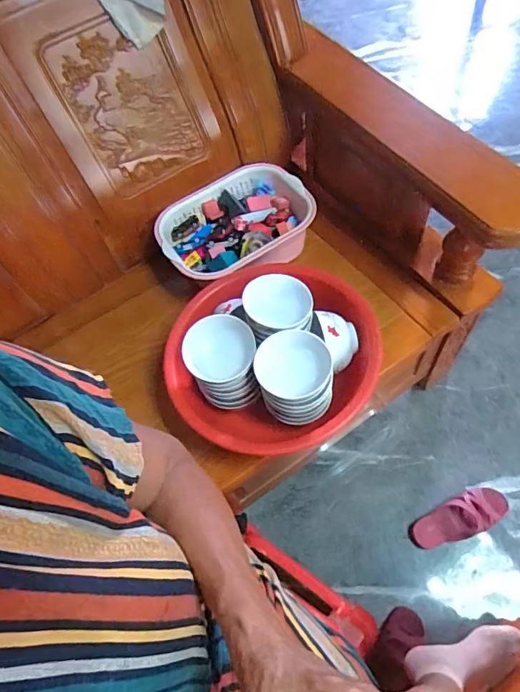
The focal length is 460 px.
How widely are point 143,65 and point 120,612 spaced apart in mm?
887

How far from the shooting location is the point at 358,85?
95.5 cm

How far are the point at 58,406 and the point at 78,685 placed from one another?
136mm

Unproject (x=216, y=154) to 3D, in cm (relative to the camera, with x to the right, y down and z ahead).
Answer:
(-9.0, -40.6, 100.1)

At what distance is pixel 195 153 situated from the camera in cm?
97.7

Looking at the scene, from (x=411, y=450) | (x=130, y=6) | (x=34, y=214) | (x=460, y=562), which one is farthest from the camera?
(x=411, y=450)

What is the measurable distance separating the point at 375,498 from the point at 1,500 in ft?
3.311

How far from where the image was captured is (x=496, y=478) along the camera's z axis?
1.095m

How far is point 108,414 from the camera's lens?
313 millimetres

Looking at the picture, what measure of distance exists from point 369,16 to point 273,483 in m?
2.388

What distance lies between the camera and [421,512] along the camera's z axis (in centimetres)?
107.0

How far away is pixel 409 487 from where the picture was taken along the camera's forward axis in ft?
3.636

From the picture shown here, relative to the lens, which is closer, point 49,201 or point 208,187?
point 49,201

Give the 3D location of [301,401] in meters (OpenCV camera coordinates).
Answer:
(0.063, 0.083, 0.687)

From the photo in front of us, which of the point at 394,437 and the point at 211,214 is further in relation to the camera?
the point at 394,437

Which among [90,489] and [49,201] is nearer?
[90,489]

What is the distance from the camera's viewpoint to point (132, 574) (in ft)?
0.876

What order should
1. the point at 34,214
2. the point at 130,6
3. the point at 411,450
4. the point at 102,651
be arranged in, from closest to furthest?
the point at 102,651
the point at 130,6
the point at 34,214
the point at 411,450

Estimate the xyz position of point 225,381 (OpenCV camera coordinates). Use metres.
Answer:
(-0.051, 0.055, 0.707)

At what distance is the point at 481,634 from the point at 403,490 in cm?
38.6

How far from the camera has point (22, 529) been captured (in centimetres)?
21.8

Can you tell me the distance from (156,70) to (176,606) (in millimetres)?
879

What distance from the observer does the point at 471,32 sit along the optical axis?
88.90 inches
